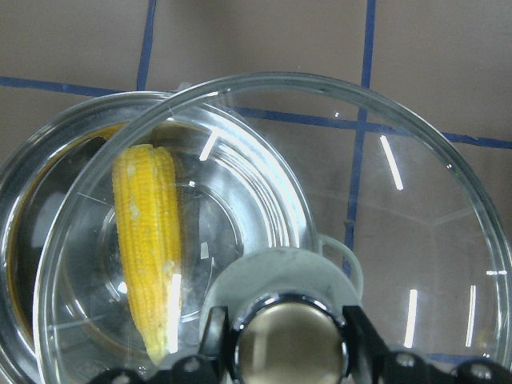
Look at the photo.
Q: What's the depth of the lid located at (386, 187) in this frame?
A: The lid located at (386, 187) sits about 39.9 cm away.
Q: What's the depth of the corn in this frame?
A: The corn sits about 29.3 cm away.
Q: If you measured straight from the corn located at (142, 172) to the lid located at (386, 187) with a ruler, what would you get?
A: approx 25.3 cm
Q: Can the hand, opened 8.1 cm, get around the corn? True or false?
A: true
